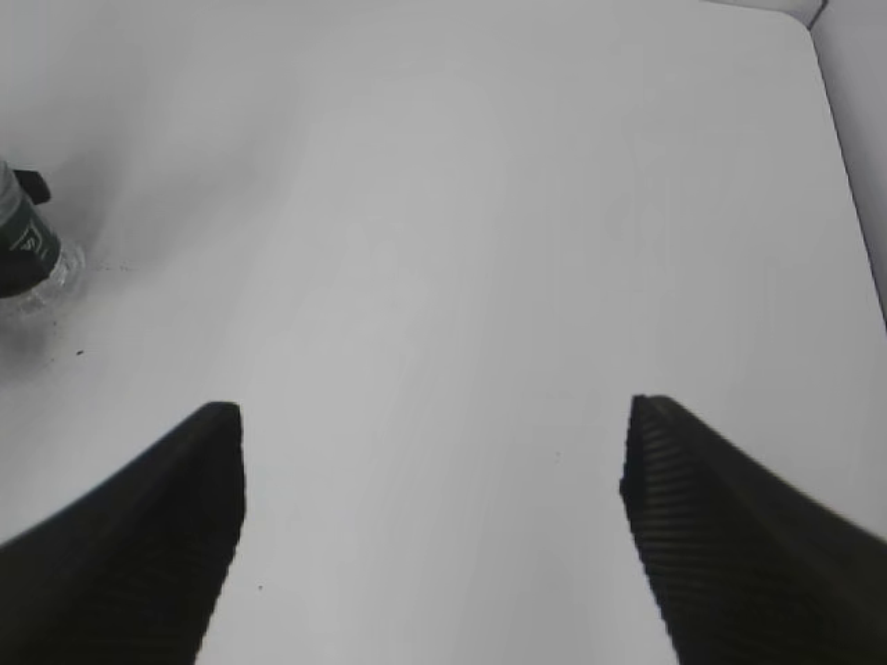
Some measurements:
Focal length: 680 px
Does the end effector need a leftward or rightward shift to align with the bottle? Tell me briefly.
To grasp the bottle, the jaws have to slide left.
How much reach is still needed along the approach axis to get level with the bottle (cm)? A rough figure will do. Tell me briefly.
Depth-wise, along the approach, the bottle lies in front of the fingers by 27 cm.
